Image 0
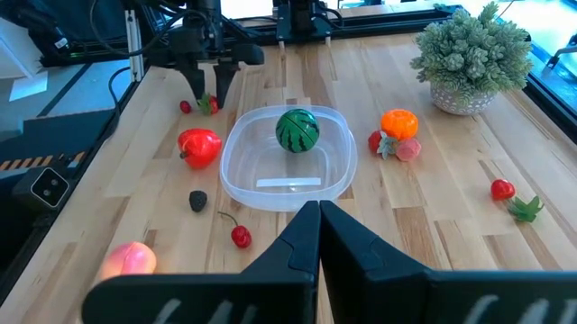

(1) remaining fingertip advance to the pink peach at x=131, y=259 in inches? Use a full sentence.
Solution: Along the gripper's pointing direction, the pink peach at x=131, y=259 lies ahead of the fingertips by 6.0 inches.
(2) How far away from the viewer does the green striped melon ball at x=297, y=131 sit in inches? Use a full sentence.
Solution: The photo places the green striped melon ball at x=297, y=131 at a depth of 15.5 inches.
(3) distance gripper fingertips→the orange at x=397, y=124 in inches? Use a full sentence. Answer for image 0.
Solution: The distance from the fingertips to the orange at x=397, y=124 is 13.6 inches.
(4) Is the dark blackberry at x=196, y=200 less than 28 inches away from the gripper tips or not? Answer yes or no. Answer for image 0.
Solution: Yes
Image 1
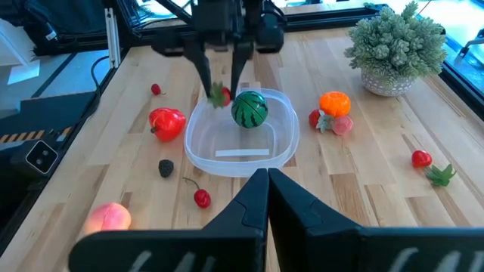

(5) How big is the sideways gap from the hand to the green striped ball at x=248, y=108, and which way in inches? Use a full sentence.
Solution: The side offset from the fingertips to the green striped ball at x=248, y=108 works out to 0.4 inches left.
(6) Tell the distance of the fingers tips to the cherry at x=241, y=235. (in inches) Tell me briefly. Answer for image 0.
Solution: Distance from the fingertips to the cherry at x=241, y=235: 9.8 inches.
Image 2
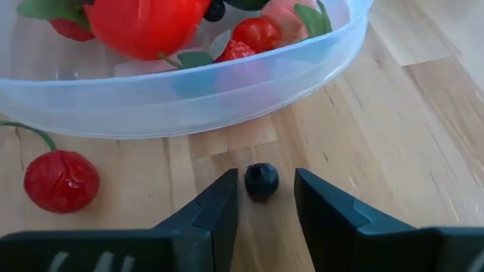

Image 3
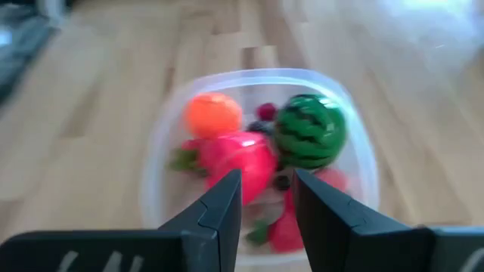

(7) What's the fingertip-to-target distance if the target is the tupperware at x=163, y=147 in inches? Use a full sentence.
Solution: The tupperware at x=163, y=147 lies roughly 6.6 inches from the fingertips.
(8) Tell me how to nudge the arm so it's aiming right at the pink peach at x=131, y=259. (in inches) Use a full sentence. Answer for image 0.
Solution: The lateral and vertical move bringing the gripper in line with the pink peach at x=131, y=259 is 7.2 inches left and 5.7 inches down.
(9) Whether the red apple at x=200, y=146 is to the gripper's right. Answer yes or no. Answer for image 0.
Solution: No
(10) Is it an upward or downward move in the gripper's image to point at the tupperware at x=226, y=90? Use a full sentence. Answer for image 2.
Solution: From the wrist cam's viewpoint, getting the tool on the tupperware at x=226, y=90 means going up.
